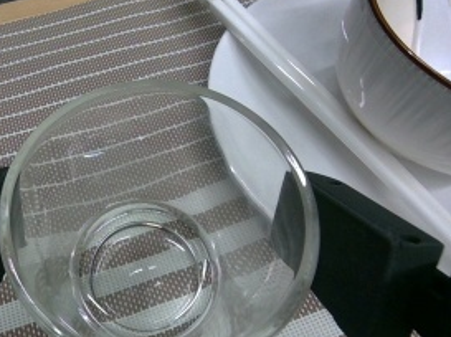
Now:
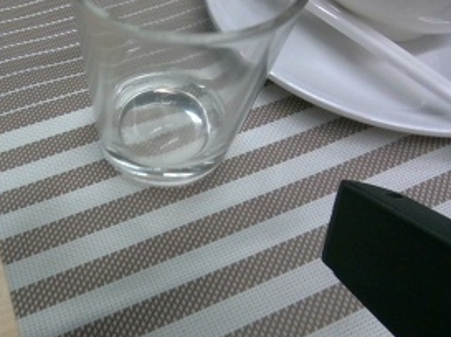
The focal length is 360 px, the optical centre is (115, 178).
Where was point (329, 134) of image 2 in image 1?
hidden
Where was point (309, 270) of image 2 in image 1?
out of view
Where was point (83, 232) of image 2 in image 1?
out of view
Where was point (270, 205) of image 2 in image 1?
out of view
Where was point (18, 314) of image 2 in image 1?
out of view
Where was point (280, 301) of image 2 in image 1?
out of view
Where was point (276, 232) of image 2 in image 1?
out of view
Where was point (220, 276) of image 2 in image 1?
out of view
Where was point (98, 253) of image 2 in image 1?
out of view
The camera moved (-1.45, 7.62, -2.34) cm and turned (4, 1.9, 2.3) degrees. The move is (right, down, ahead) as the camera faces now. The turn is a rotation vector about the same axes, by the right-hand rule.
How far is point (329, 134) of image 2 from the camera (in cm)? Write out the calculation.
Match in image 1: hidden, so can't triangulate
Estimated depth ≈ 17.9 cm
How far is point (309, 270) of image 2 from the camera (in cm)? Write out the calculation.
Match in image 1: out of view, so can't triangulate
Estimated depth ≈ 14.5 cm
